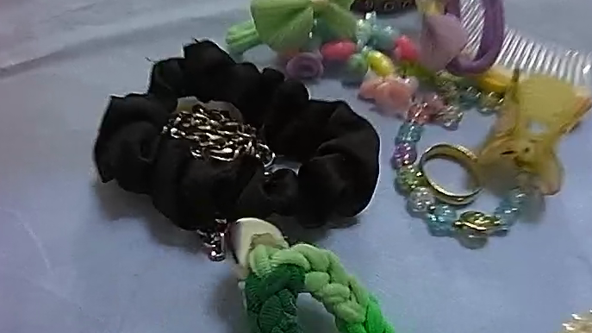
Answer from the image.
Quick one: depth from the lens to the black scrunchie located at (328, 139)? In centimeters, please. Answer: 15.8
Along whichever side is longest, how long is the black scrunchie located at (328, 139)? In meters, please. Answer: 0.083
